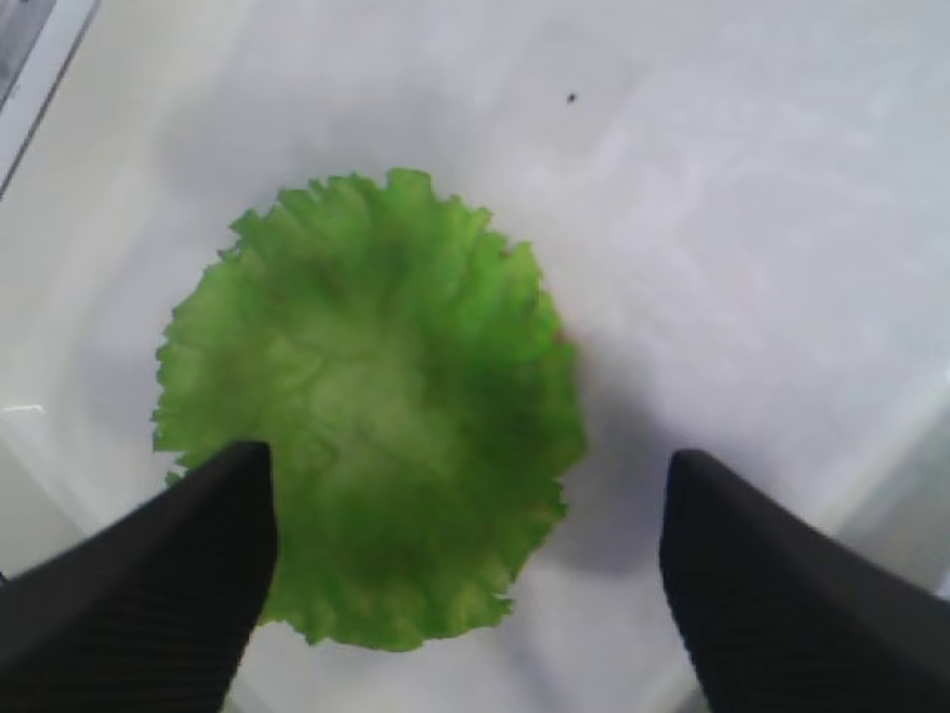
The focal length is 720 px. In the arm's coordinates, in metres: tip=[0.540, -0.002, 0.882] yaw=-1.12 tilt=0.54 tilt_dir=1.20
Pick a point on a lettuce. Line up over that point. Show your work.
Lettuce: at (374, 334)
Spot straight below the gripper: (553, 446)
Gap right in the picture ≈ -0.045 m
Gap up in the picture ≈ 0.025 m
Picture right, in the arm's axes = (cos(yaw), sin(yaw)) = (cos(-1.12), sin(-1.12)) = (0.436, -0.900)
Picture up, in the arm's axes = (-sin(yaw), cos(yaw)) = (0.900, 0.436)
Move = gap right * picture right + gap up * picture up = -0.045 * (0.436, -0.900) + 0.025 * (0.900, 0.436) = (0.003, 0.051) m
Goal = tip + move = (0.540, -0.002) + (0.003, 0.051) = (0.543, 0.049) m
Distance to move = sqrt(0.003^2 + 0.051^2) = 0.051 m
Lined up already (within 0.02 m)? 0.051 >= 0.02, so no
